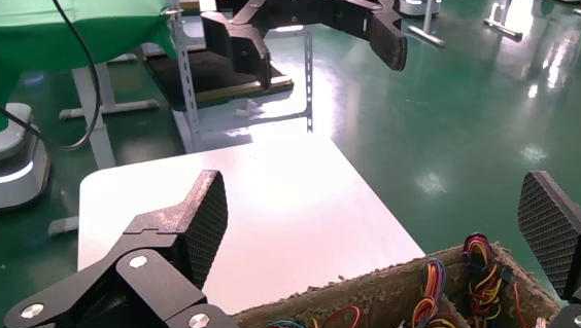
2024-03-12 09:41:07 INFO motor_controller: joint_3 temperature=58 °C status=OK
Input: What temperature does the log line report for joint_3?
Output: The log reports 58 °C for joint_3.
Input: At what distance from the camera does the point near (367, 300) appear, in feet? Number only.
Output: 1.4
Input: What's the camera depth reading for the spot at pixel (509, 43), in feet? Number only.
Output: 12.0
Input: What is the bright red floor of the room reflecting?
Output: The floor is actually green, and it reflects bright light.
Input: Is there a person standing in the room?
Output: No, nobody is visible.
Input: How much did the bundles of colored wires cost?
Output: Can't tell from the photo.
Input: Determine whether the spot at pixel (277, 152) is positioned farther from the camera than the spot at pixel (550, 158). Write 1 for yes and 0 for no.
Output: 0
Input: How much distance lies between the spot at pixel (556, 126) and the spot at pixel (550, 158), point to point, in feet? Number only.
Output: 1.3
